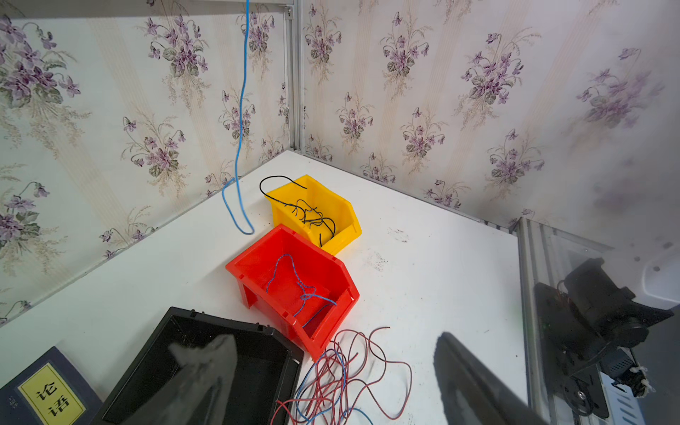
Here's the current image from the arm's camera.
Query: I want to know the distance between the gripper fingertips and the black bin at <270, 357>. Measure in centimeters. Digits only.
Result: 29.3
Query: The dark blue book sideways from the fingers: how far, in centimeters? Digits only. Use signs: + is left.
Result: 33.4
Query: Would lining up on the red bin at <284, 239> mean heading right? (yes/no)
Result: No.
Query: remaining TCP advance to the red bin at <284, 239>, in centimeters? Digits only.
Result: 30.9
